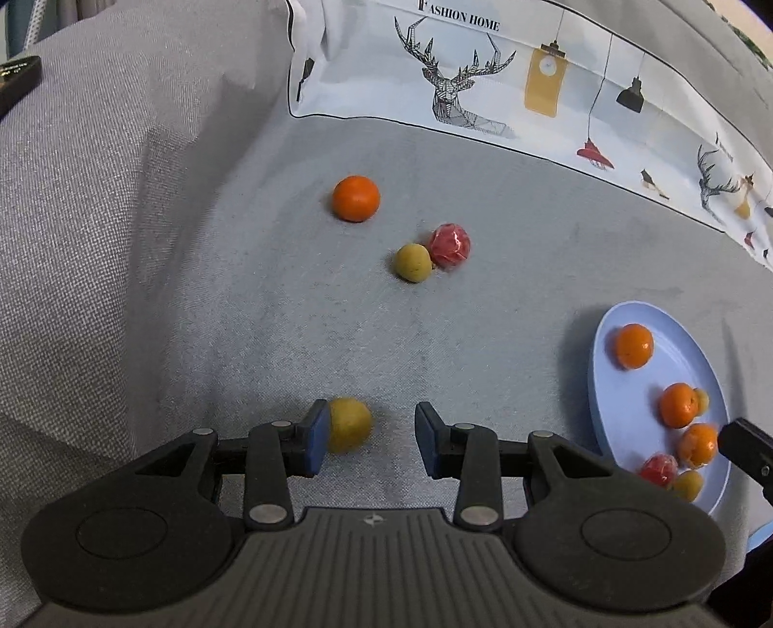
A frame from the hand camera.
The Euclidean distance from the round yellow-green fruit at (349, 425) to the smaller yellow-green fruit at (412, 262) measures 4.8 inches.
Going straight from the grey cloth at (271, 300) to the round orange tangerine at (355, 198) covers 4.0 inches.
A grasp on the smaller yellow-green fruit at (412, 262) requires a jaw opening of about 1.1 inches.
